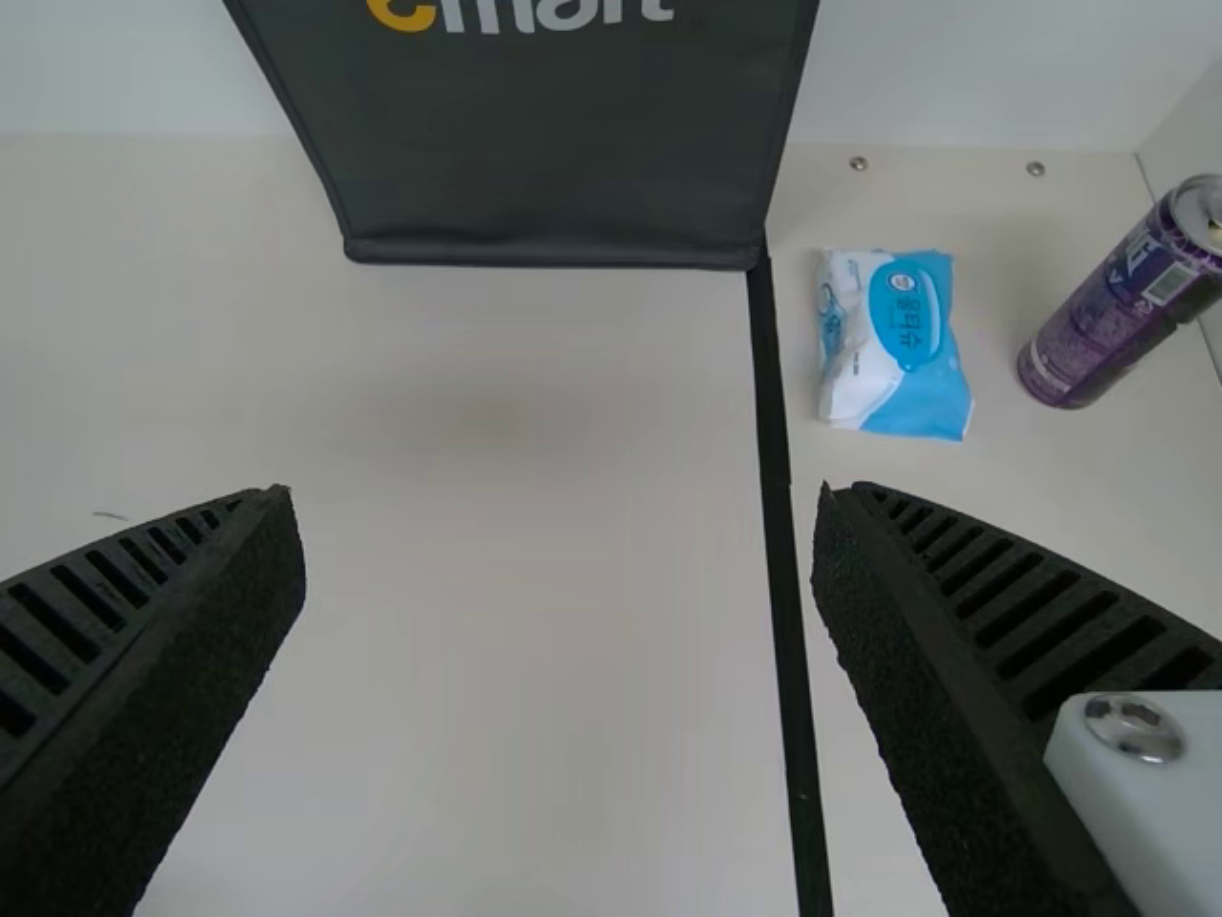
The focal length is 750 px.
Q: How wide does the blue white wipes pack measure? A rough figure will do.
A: Around 8 cm across.
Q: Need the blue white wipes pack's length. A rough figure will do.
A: Probably 12 cm.
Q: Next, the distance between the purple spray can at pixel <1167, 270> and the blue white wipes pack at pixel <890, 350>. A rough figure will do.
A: Roughly 14 cm.
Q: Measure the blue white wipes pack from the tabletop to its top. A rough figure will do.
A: I'd say 6 cm.
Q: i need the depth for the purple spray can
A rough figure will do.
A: 38 cm from the camera.
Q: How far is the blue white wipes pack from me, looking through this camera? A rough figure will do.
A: It's roughly 45 cm from the lens.
